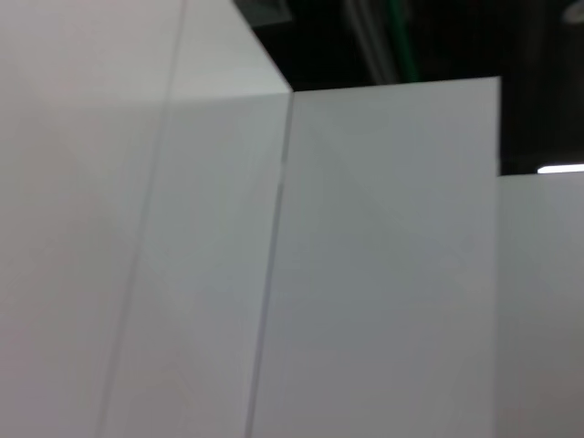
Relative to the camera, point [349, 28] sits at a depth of 303 centimetres.
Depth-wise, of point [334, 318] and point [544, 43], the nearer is point [334, 318].
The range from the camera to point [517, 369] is 146 centimetres.
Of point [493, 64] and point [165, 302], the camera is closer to point [165, 302].
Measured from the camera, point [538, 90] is 420 centimetres away.
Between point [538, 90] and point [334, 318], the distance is 387 centimetres.
